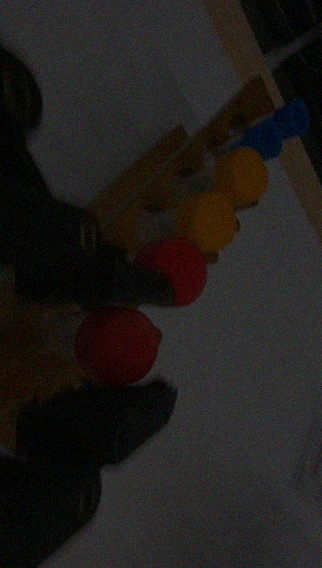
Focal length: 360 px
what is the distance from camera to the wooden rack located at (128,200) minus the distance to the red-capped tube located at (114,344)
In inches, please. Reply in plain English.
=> The extra depth of the wooden rack located at (128,200) over the red-capped tube located at (114,344) is 3.1 inches.
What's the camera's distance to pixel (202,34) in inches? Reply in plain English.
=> From the lens, pixel (202,34) is about 13.1 inches away.
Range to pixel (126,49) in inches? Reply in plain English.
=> Pixel (126,49) is at a depth of 10.9 inches.
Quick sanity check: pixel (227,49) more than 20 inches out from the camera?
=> No
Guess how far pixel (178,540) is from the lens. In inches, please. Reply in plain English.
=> The depth at pixel (178,540) is 10.3 inches.
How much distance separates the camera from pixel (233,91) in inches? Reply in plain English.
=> Along the camera's viewing axis, pixel (233,91) is 13.9 inches out.
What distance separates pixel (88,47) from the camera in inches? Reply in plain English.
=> Judging by eye, pixel (88,47) is 10.0 inches from the camera.
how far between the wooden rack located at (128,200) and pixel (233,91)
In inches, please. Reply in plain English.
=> Going straight from the wooden rack located at (128,200) to pixel (233,91) covers 9.9 inches.
